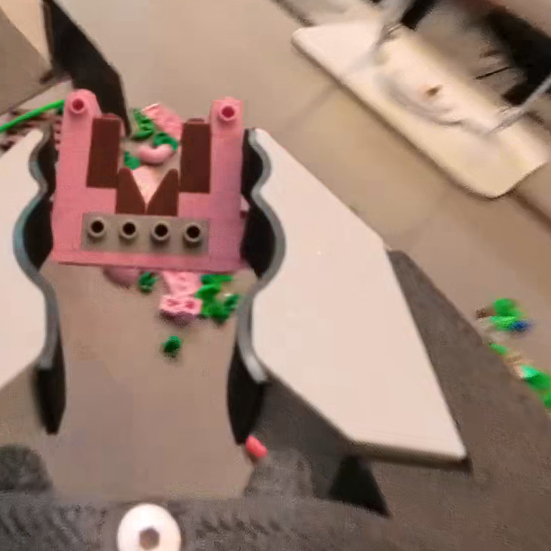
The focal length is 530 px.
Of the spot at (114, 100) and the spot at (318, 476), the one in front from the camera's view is the spot at (318, 476).
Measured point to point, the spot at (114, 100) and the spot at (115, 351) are 10.0 centimeters apart.
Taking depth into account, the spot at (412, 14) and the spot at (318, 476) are 218.2 centimeters apart.
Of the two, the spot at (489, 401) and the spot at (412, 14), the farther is the spot at (412, 14).
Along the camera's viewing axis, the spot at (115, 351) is 21.2 centimeters out.
